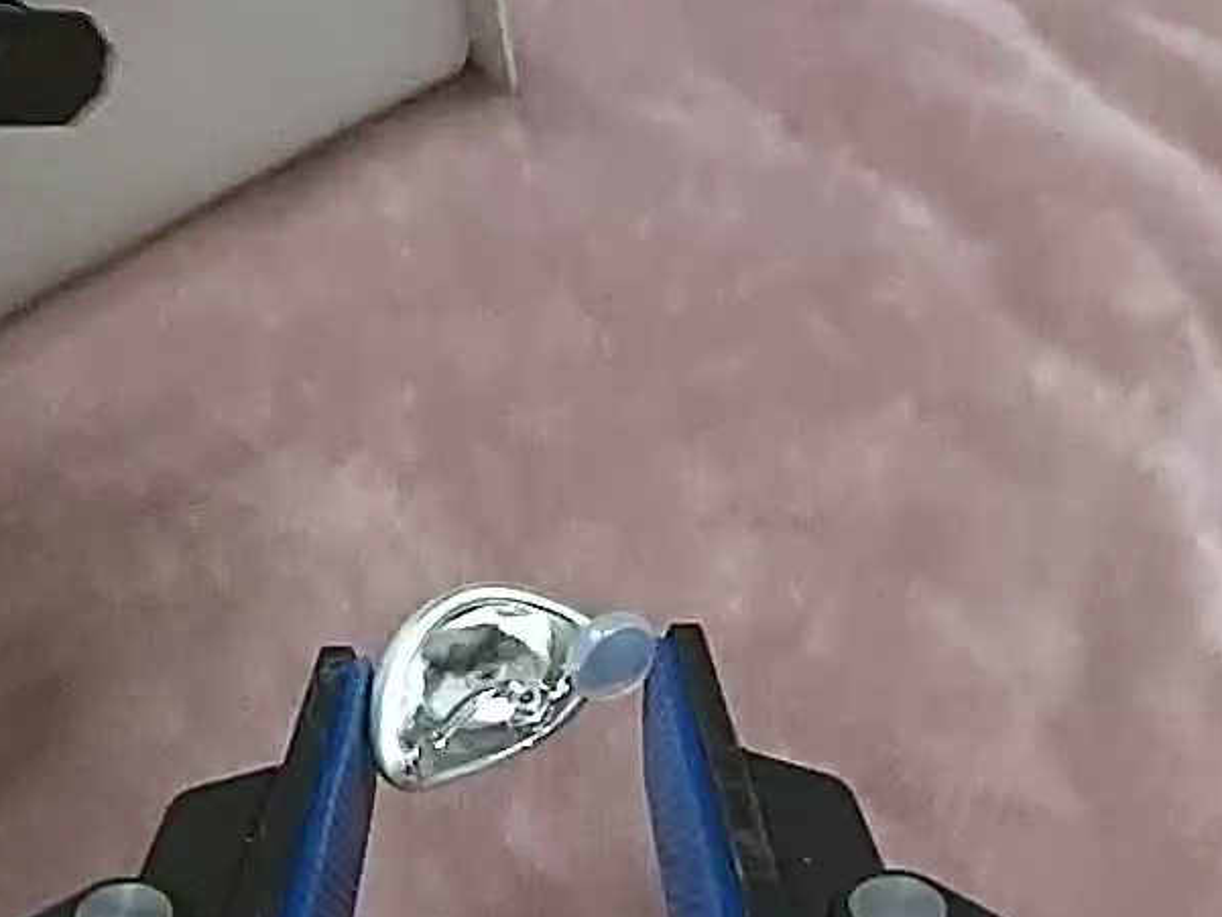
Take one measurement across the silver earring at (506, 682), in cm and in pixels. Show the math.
Physical size ≈ 1.7 cm
Endpoints: (461, 591), (538, 744)
Size in pixels = √((538 − 461)² + (744 − 591)²) = 171 px
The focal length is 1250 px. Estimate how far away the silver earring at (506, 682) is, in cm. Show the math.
Distance = focal length × physical size ÷ size in pixels = 1250 × 1.7 ÷ 171 = 12.4 cm
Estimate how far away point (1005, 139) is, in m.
0.305
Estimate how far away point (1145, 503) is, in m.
0.219
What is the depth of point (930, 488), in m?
0.232
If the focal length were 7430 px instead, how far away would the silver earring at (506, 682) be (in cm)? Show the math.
Distance = focal length × physical size ÷ size in pixels = 7430 × 1.7 ÷ 171 = 73.9 cm
